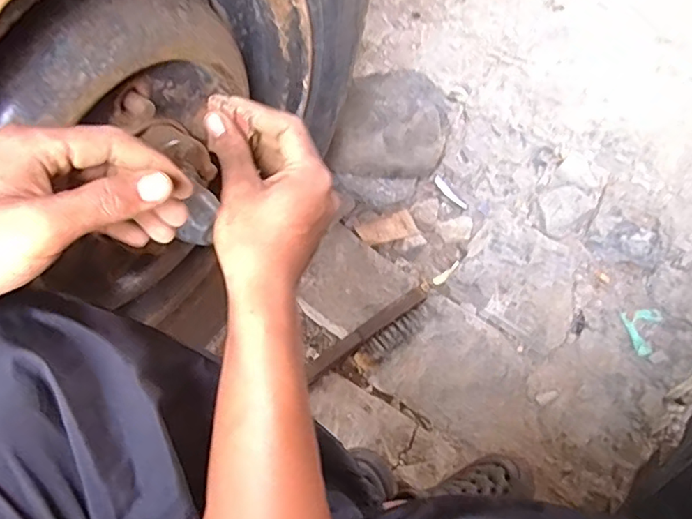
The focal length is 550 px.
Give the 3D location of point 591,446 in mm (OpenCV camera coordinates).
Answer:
(330, 250, 737)

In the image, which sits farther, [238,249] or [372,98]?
[372,98]

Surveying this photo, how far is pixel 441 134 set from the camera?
89.0 centimetres

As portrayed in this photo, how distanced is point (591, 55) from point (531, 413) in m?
0.77

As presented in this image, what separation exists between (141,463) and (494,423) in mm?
554

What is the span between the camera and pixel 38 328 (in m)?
0.31

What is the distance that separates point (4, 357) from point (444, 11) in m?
1.15

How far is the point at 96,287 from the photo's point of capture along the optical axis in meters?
0.52

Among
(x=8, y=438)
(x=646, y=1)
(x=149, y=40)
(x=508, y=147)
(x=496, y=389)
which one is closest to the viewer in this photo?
(x=8, y=438)

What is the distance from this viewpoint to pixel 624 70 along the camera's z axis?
1.11 metres

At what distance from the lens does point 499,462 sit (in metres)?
0.65

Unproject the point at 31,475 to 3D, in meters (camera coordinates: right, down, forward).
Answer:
(-0.164, 0.113, 0.290)

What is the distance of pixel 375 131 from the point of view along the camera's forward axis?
2.879 feet

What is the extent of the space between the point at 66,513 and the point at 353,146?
684 mm

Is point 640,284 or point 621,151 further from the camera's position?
point 621,151

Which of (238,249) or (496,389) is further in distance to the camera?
(496,389)

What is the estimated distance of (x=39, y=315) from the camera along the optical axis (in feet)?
1.03

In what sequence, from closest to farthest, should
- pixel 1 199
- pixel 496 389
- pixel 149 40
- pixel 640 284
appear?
pixel 1 199
pixel 149 40
pixel 496 389
pixel 640 284

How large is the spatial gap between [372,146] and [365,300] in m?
0.24

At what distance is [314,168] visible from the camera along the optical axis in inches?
14.52

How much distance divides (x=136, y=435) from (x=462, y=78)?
3.166 feet

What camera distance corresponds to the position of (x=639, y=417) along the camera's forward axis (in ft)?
2.46

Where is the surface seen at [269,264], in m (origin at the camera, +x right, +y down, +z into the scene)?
(-0.048, 0.003, 0.349)
